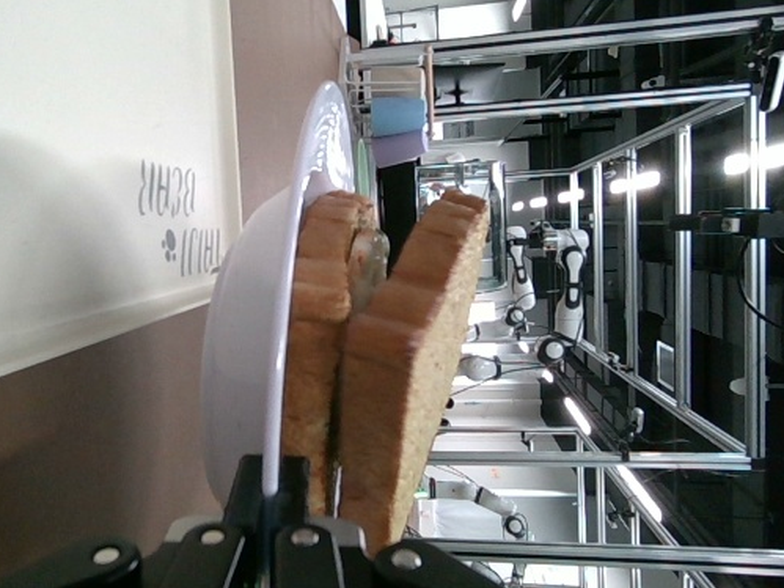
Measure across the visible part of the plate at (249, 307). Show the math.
Real size ≈ 12.8 cm
Edges: (217, 498), (324, 84)
Size in the image = sqrt((324 - 217)^2 + (498 - 84)^2) = 428 px
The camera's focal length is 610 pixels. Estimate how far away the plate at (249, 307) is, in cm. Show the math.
Distance = focal length * real size / size in the image = 610 * 12.8 / 428 = 18.2 cm
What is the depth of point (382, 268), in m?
0.202
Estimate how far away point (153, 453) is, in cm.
32.0
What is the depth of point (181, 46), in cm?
37.8
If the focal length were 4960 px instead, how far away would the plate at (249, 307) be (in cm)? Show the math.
Distance = focal length * real size / size in the image = 4960 * 12.8 / 428 = 148.3 cm
